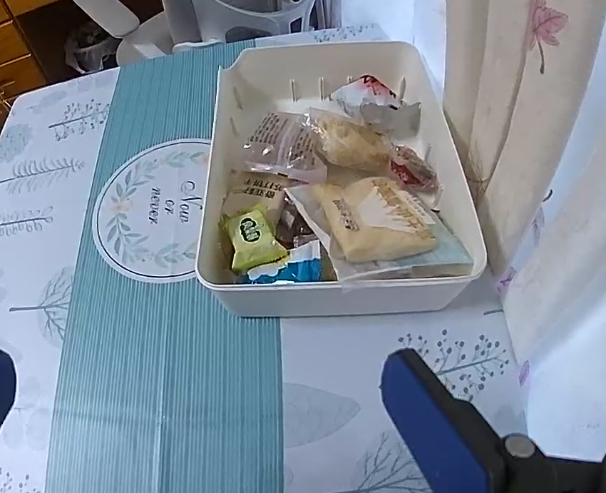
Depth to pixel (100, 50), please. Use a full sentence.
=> Pixel (100, 50) lies at roughly 144.4 centimeters from the camera.
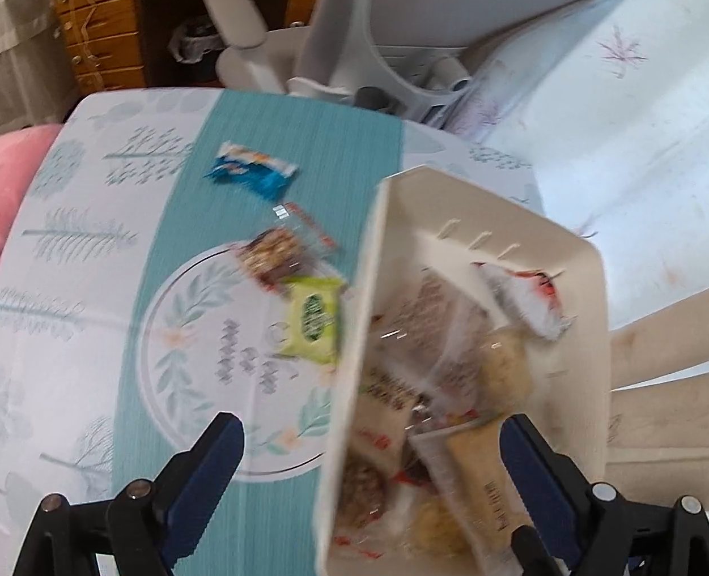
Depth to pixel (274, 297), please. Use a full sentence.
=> Pixel (274, 297) lies at roughly 29.4 centimeters from the camera.
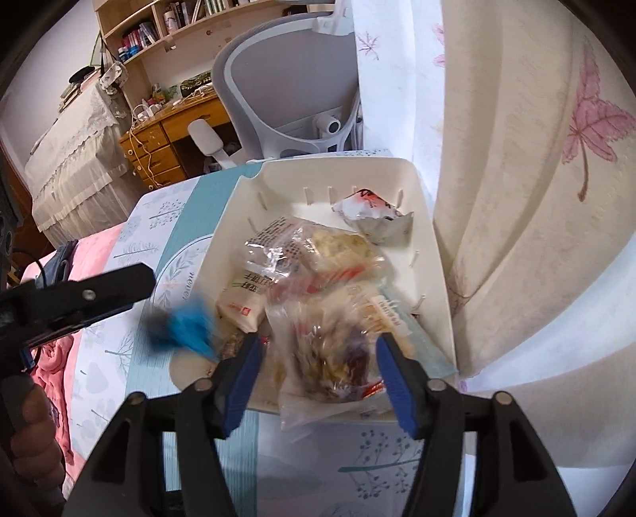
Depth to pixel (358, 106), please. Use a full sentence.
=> Pixel (358, 106) lies at roughly 59.8 centimeters from the camera.
